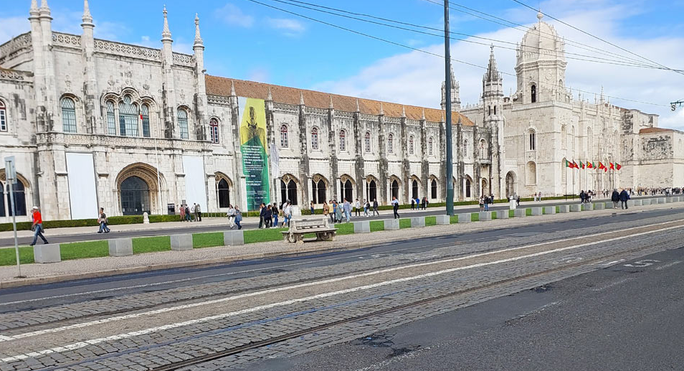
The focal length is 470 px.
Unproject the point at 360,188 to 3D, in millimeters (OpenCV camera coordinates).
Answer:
(1893, 283, 50429)

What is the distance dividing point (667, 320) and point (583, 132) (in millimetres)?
79769

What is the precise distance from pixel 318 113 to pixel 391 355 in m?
43.7

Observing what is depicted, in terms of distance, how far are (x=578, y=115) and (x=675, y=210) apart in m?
47.3

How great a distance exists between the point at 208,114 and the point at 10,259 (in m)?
26.9

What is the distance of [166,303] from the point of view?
25.4 ft

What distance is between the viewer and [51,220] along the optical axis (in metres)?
29.4

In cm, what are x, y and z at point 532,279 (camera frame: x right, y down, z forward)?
(363, 179, 931)

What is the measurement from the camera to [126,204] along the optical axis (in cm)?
3446

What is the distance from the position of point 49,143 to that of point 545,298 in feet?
106

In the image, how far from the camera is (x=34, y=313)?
7.33 m

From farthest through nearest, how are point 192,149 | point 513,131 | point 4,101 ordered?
point 513,131, point 192,149, point 4,101

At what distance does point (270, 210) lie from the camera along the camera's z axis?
26.2 meters

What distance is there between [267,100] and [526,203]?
3619 cm

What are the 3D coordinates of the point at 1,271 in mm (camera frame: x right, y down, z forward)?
(-8698, 2196, 11653)

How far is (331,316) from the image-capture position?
6.76m

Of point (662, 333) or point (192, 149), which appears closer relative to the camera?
point (662, 333)

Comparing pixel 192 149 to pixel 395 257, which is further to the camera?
pixel 192 149

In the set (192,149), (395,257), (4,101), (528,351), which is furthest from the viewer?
(192,149)

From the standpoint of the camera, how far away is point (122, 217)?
31.4m

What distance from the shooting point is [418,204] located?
168ft

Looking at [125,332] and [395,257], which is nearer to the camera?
[125,332]

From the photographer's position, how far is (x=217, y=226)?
28550 millimetres
